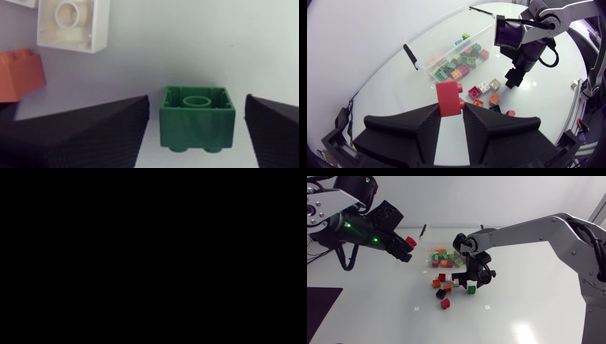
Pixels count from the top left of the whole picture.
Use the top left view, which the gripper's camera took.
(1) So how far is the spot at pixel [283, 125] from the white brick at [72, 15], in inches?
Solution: ~4.0 in
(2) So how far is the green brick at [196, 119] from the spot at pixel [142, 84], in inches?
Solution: ~1.5 in
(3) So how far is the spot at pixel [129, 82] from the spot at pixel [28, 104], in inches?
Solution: ~2.9 in
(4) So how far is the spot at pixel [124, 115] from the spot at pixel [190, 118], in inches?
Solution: ~1.3 in
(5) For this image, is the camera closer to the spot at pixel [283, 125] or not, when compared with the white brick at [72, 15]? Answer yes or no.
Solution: yes
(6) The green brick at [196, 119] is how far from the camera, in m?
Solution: ~0.114 m
